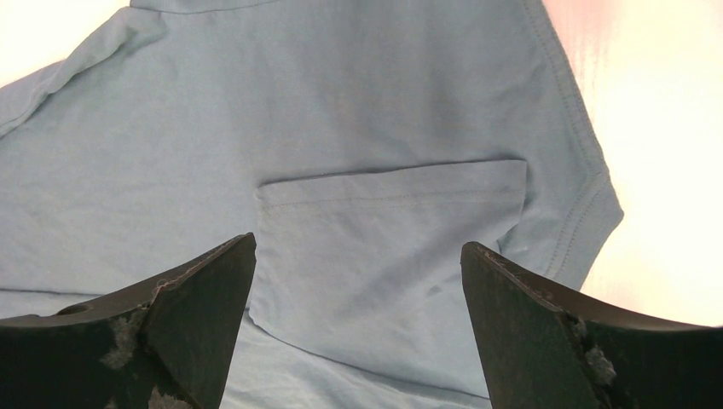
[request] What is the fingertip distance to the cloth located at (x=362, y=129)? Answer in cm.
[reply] about 12.0 centimetres
